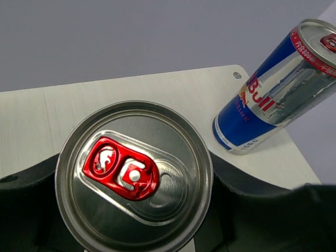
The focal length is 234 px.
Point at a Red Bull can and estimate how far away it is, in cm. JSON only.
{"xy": [275, 94], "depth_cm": 18.2}
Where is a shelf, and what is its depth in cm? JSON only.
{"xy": [22, 121], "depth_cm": 21.1}
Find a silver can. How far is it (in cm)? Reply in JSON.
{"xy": [134, 171], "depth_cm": 8.0}
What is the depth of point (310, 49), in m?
0.153
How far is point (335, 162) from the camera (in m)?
0.586
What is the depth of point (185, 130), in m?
0.088
